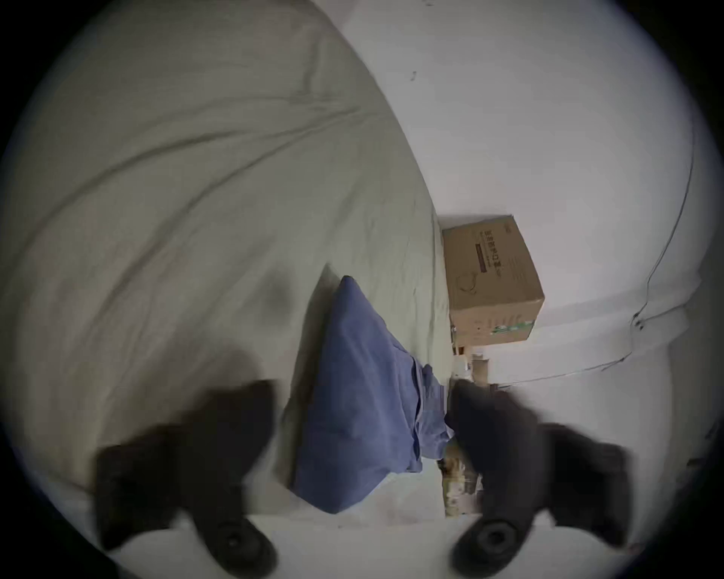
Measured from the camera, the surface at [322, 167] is 0.197 m away.
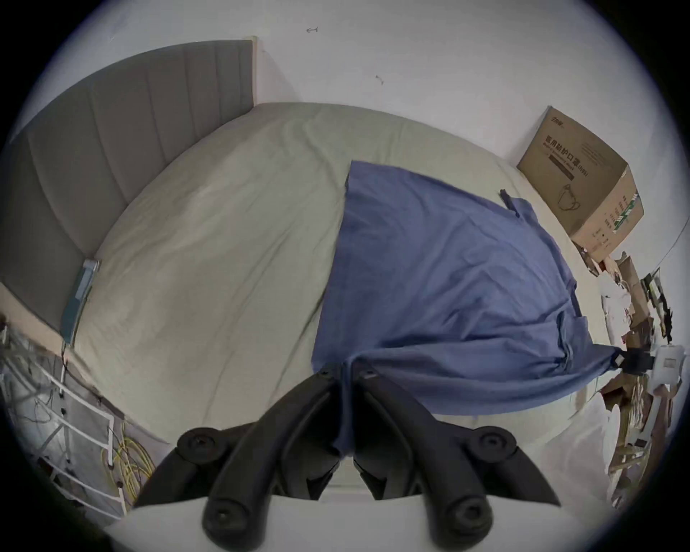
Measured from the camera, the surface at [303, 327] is 0.208 m away.
